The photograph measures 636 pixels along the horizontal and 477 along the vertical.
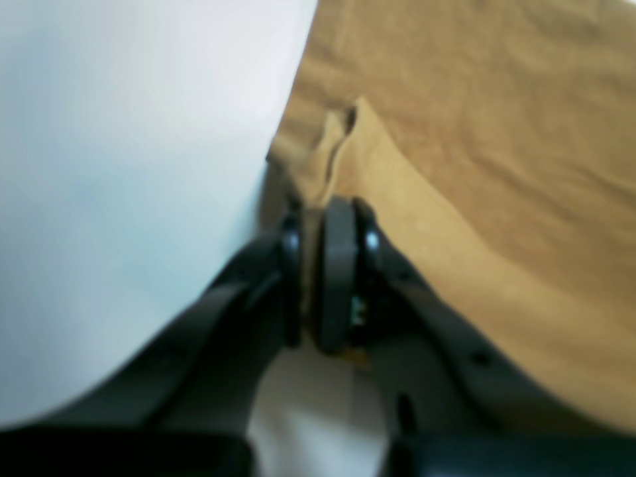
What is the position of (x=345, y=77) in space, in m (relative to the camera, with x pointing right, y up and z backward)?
(0.014, 0.082, -0.183)

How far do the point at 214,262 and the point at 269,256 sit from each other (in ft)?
0.354

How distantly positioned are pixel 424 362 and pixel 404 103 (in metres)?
0.146

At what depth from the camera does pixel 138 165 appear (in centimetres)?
19.8

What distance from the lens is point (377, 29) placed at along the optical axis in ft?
0.617

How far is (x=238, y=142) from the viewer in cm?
19.7

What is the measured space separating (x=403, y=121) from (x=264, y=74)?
81 millimetres

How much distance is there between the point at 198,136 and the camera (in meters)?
0.198

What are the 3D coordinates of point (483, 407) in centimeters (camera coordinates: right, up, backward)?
(2.4, -2.5, -5.2)

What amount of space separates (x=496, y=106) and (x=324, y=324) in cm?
15.1

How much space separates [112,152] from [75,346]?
0.350 feet

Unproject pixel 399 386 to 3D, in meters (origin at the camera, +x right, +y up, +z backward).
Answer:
(0.019, -0.034, -0.083)

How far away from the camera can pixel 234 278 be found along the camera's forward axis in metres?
0.086

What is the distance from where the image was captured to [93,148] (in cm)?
19.9

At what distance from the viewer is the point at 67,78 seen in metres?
0.203

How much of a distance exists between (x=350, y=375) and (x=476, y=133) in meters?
0.138

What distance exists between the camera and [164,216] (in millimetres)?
195

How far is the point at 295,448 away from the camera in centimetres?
18.4
